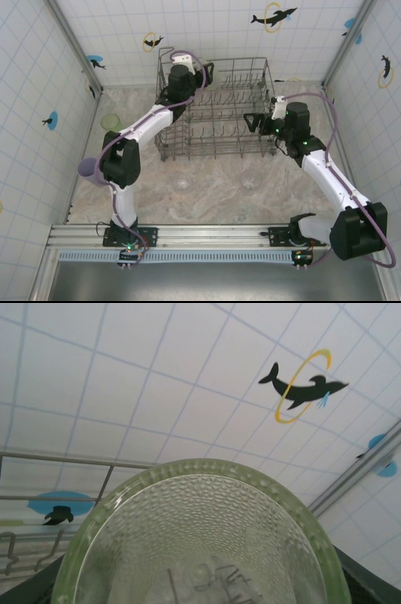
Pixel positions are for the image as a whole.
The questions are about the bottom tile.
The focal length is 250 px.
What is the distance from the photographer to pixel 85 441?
31.9 cm

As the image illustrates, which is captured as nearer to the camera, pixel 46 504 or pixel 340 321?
pixel 340 321

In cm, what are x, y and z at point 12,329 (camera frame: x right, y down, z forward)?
(-16.8, -11.2, 21.8)

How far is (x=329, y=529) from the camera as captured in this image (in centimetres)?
67.2

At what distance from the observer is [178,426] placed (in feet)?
1.17

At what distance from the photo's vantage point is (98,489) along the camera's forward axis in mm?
384

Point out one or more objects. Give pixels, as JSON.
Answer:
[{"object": "pale green cup", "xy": [200, 522]}]

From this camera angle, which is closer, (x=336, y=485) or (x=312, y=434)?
(x=312, y=434)

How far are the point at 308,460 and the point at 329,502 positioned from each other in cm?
20.4

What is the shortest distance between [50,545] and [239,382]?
359 mm

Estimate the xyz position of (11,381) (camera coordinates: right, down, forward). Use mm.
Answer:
(-190, -73, 245)

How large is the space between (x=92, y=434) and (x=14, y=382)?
0.10 meters

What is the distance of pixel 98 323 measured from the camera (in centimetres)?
23.8

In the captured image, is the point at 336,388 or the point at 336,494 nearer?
the point at 336,388

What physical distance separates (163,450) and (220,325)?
0.622ft

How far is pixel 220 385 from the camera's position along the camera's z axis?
1.099ft

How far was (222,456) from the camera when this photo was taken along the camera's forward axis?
435 mm

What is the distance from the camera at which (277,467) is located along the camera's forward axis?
0.52 m
